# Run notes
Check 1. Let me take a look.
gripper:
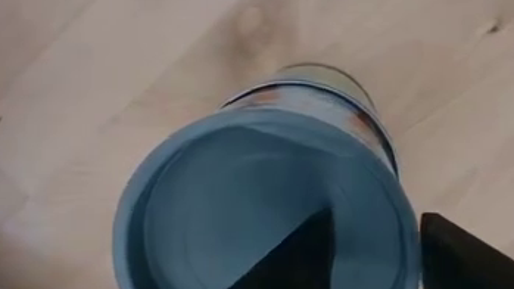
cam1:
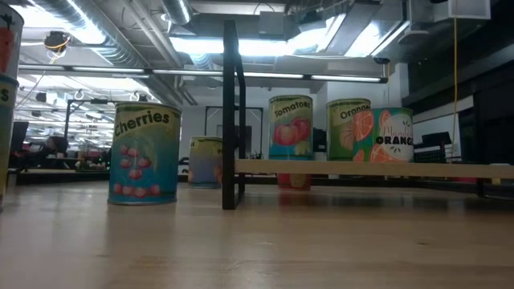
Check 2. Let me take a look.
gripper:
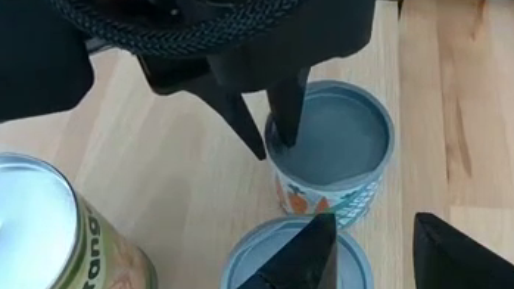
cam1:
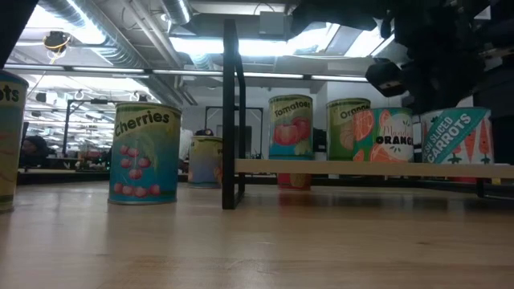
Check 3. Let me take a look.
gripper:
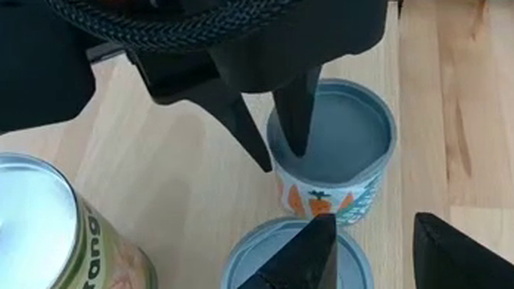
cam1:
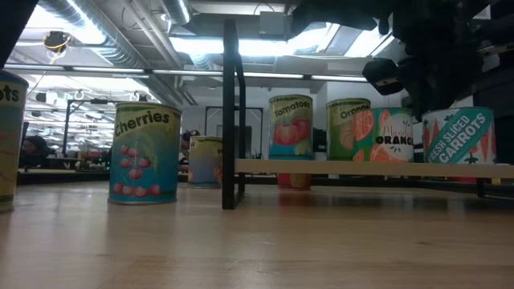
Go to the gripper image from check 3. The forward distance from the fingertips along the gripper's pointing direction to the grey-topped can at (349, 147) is 0.134 m.
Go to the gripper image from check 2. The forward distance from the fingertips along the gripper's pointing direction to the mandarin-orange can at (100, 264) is 0.066 m.
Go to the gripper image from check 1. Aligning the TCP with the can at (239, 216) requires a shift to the left.
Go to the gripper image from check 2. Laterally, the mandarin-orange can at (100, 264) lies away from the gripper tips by 0.102 m to the left.
